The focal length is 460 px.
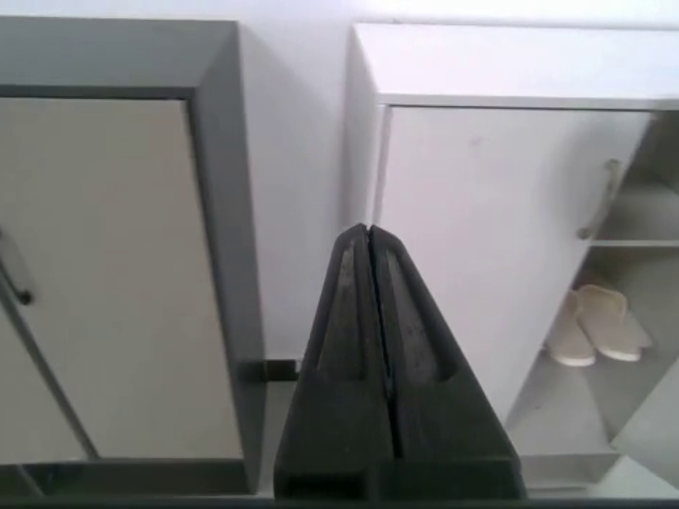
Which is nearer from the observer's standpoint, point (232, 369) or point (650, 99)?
point (650, 99)

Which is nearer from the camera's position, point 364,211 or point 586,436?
point 364,211

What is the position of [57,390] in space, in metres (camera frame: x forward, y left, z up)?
(0.641, 0.396, -0.191)

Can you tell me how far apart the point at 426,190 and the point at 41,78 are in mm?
354

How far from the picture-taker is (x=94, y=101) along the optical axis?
38.9 centimetres

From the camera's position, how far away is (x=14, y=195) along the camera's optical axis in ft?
1.455

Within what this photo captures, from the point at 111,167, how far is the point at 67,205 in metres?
0.069

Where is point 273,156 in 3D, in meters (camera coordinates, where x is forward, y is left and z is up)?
(0.729, 0.105, 0.152)

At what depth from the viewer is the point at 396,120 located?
40.8cm

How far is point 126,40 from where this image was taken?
501 mm

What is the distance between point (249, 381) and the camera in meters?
0.754

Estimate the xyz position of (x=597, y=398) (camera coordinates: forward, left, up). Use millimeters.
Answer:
(883, -481, -269)

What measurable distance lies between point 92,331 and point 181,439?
0.865ft

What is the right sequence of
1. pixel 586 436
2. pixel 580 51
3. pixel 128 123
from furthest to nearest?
pixel 586 436 > pixel 580 51 > pixel 128 123

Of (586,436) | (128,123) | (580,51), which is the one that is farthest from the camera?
(586,436)

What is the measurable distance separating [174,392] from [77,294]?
20.5cm

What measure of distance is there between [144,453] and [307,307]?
15.00 inches

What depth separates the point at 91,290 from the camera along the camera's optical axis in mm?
523

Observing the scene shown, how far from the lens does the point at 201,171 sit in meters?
0.429

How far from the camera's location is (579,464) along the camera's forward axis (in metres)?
0.907

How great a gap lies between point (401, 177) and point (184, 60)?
0.234 meters

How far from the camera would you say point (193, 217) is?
462mm

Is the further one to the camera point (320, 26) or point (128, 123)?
point (320, 26)
